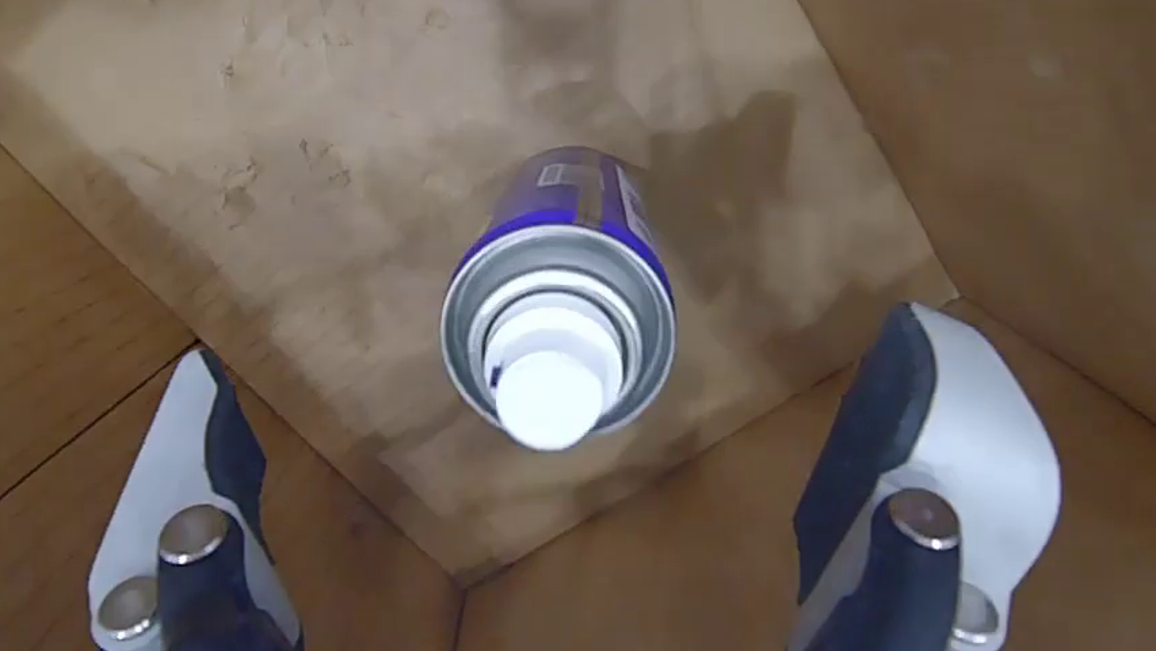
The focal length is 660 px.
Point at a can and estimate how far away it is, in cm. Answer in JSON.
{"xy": [560, 316], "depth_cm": 10.5}
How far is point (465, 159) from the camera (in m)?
0.20
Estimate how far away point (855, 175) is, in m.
0.20
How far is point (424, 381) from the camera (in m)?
0.23
